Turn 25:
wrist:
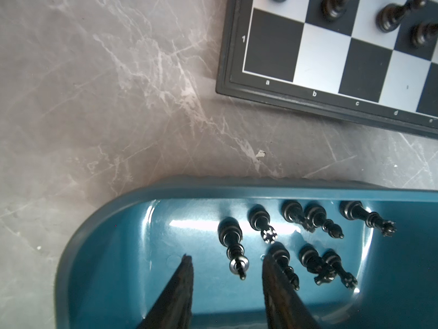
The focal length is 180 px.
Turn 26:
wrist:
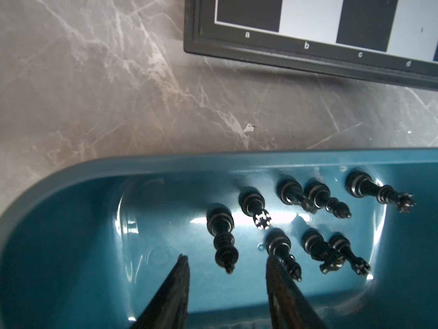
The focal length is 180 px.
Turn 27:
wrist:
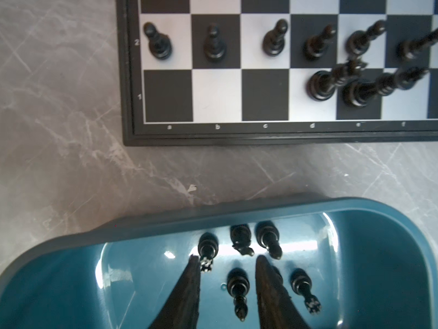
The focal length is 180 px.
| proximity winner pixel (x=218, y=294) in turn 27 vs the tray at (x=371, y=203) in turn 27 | The tray at (x=371, y=203) in turn 27 |
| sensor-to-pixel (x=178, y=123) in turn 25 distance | 14 centimeters |
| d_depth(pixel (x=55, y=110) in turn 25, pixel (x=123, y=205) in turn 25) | 5 centimeters |
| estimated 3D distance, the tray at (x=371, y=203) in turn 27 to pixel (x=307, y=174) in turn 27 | 7 centimeters |
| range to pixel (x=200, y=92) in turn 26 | 12 centimeters |
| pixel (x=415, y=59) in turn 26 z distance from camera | 11 centimeters |
